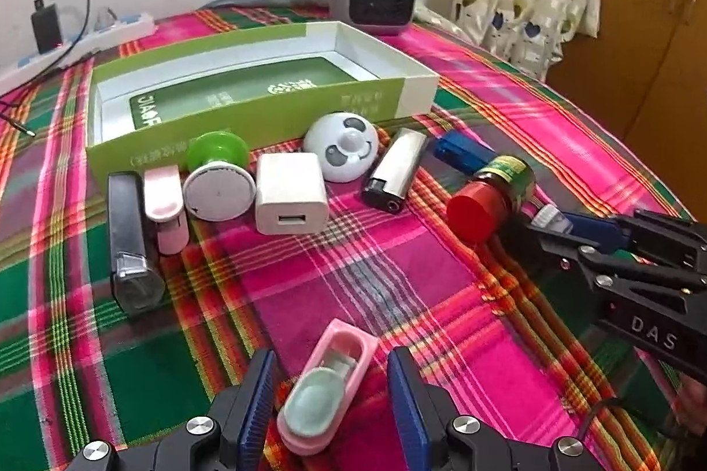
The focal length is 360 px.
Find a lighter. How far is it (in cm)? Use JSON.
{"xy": [394, 170], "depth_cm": 18.8}
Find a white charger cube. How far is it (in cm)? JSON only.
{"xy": [291, 193], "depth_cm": 15.6}
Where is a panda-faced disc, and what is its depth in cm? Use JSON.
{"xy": [342, 147], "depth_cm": 18.5}
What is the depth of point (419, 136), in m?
0.22
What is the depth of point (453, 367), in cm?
13.3
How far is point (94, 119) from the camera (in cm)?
18.4
